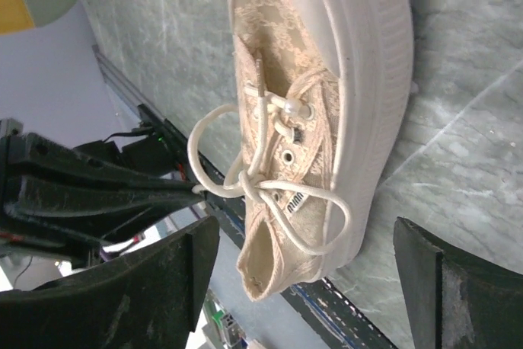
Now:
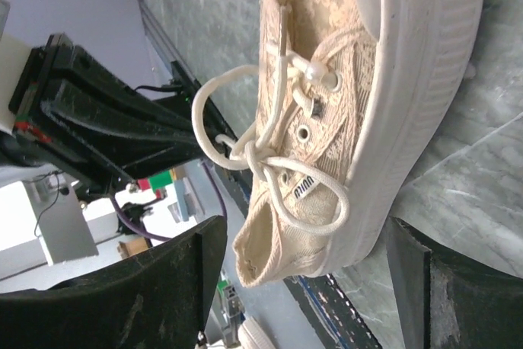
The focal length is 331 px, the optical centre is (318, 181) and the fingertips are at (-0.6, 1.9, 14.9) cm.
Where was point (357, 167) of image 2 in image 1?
[338, 178]
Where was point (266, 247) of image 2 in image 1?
[268, 261]
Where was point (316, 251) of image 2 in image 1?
[313, 257]
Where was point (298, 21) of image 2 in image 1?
[267, 63]
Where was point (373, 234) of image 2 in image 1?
[359, 233]
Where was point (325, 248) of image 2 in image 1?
[321, 253]
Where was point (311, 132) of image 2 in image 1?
[295, 155]
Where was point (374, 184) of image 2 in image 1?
[353, 189]
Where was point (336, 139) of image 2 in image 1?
[317, 158]
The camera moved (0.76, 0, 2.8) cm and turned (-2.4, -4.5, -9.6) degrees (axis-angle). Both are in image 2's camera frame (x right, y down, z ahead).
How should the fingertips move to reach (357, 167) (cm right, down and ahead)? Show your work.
Match in image 1: (338, 178)
Lens distortion: small
Corrected for the turn = (338, 178) rotated by (2.4, 4.5, 9.6) degrees = (366, 170)
Shift in x = 366 - 357 = 9 px, too small to triangulate
Depth by eye ≈ 14.7 cm
Right of the camera = (x - centre x) × depth / focal length = (357 - 318) × 14.7 / 331 = 1.7 cm
Down from the camera = (y - centre y) × depth / focal length = (167 - 181) × 14.7 / 331 = -0.6 cm
From the fingertips = (right, down, depth) - fingertips = (1.7, -0.6, 14.7) - (-0.6, 1.9, 14.9) = (2.3, -2.5, -0.2) cm
Would closing now pinch that exact spot? no
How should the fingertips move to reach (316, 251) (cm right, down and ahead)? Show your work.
Match in image 1: (313, 257)
Lens distortion: small
Corrected for the turn = (313, 257) rotated by (2.4, 4.5, 9.6) degrees = (327, 243)
Shift in x = 327 - 316 = 11 px
Pixels from centre = 327 - 318 = 9 px
Depth = (focal length × move right - pixels from centre × move ahead) / shift = (331 × 0.76 - 9 × 2.8) / 11 = (251.56 - 25.2) / 11 = 226.36 / 11 = 20.6 cm
Right of the camera = (x - centre x) × depth / focal length = (316 - 318) × 20.6 / 331 = -0.1 cm
Down from the camera = (y - centre y) × depth / focal length = (251 - 181) × 20.6 / 331 = 4.4 cm
From the fingertips = (right, down, depth) - fingertips = (-0.1, 4.4, 20.6) - (-0.6, 1.9, 14.9) = (0.5, 2.5, 5.7) cm
Would closing now pinch that exact spot? no
